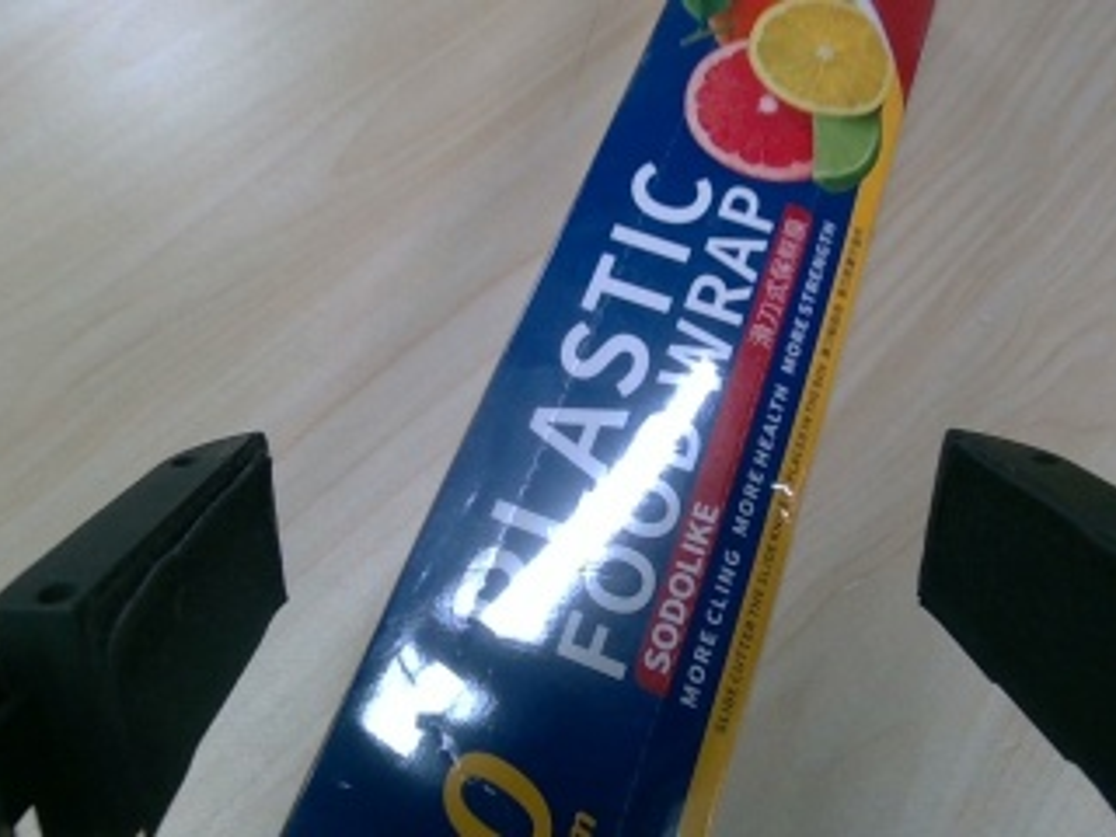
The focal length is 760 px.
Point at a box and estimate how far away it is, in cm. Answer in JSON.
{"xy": [538, 720], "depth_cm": 9.9}
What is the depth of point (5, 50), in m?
0.195
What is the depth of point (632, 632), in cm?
10.3
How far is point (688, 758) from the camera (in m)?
0.098
